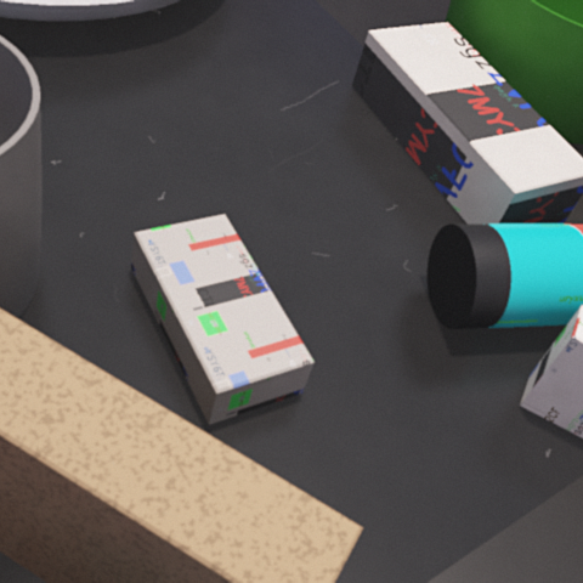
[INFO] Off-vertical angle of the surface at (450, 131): 1 degree
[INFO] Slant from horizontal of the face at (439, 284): 90 degrees
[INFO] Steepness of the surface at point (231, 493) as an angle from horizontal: 0 degrees
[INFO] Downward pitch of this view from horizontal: 48 degrees
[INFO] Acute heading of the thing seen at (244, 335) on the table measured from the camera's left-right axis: 62 degrees
